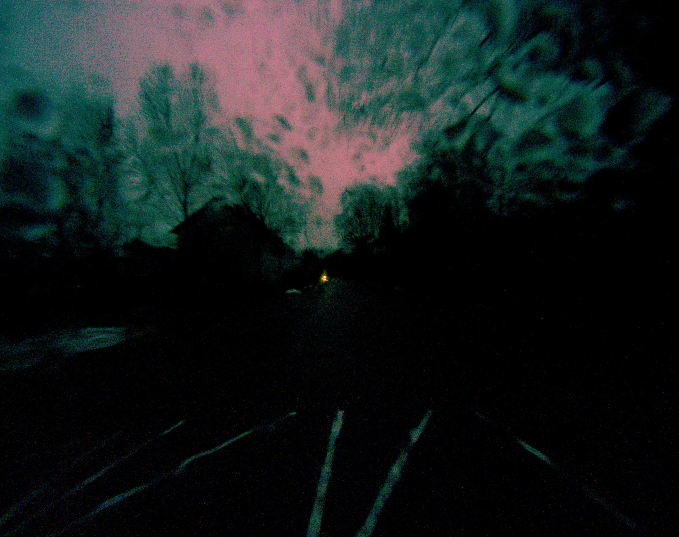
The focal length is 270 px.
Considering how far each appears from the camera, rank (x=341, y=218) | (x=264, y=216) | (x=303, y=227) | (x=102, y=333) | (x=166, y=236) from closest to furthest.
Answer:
(x=102, y=333) < (x=264, y=216) < (x=303, y=227) < (x=166, y=236) < (x=341, y=218)

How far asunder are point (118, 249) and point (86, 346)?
16480 millimetres

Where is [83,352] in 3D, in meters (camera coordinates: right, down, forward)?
(-5.73, 1.84, 5.74)

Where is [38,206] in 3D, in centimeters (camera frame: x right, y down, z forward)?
(-2180, -439, 1895)

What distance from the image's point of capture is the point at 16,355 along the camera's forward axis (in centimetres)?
570

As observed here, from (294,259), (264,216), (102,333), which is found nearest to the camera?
(102,333)

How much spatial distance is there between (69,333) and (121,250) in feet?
48.5

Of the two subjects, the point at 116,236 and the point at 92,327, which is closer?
the point at 92,327

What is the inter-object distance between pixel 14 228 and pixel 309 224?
74.5ft

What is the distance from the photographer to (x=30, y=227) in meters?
21.2

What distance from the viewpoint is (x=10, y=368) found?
4.69 m

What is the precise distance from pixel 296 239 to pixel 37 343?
719 inches

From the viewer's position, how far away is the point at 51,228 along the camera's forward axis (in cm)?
2124

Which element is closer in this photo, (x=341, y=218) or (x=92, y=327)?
(x=92, y=327)

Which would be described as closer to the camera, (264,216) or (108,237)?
(264,216)

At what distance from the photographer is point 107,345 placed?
251 inches

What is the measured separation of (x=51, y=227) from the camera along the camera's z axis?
2119 centimetres

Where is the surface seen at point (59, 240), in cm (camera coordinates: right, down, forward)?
(-2245, -224, 2084)

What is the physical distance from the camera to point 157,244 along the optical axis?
20.8m

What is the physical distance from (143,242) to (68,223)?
5.53 metres

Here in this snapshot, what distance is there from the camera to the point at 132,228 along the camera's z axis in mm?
21817

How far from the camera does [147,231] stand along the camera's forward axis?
68.8 feet

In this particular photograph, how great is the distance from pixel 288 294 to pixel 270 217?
6.54 meters
